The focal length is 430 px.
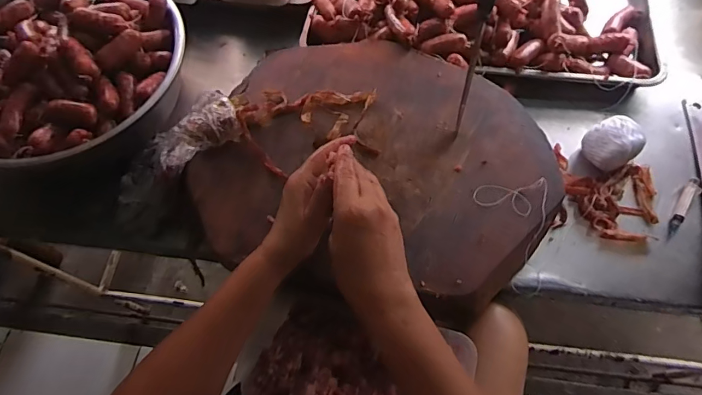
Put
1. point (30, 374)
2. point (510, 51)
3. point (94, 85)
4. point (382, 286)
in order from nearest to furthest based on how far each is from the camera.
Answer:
point (382, 286), point (94, 85), point (510, 51), point (30, 374)

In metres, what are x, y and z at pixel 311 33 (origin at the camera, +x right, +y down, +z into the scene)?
(-0.069, -0.286, 0.748)

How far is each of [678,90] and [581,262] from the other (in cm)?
35.4

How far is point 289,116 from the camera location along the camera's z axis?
585 mm

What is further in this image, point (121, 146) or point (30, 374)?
point (30, 374)

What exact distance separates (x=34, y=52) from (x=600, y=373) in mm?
1430

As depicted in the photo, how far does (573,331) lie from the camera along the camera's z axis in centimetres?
124.4

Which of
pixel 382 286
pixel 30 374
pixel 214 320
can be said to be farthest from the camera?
pixel 30 374

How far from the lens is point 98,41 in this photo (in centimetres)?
62.6

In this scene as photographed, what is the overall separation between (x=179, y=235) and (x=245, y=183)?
0.152 metres

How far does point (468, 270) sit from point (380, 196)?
0.162 m

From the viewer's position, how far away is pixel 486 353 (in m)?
0.543

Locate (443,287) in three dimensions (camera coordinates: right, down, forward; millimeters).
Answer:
(104, 101, 482)

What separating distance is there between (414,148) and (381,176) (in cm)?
6.1

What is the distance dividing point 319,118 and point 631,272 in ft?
1.527

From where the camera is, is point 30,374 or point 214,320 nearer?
point 214,320

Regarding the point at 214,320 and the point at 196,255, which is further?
the point at 196,255

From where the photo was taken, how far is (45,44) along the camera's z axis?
60.6cm

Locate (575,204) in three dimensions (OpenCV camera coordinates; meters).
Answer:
(0.324, 0.010, 0.619)

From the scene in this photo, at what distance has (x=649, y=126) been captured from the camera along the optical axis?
0.671m

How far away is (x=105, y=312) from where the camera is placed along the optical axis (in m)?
1.346

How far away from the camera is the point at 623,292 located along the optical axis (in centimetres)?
56.2

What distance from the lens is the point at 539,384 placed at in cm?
110.4
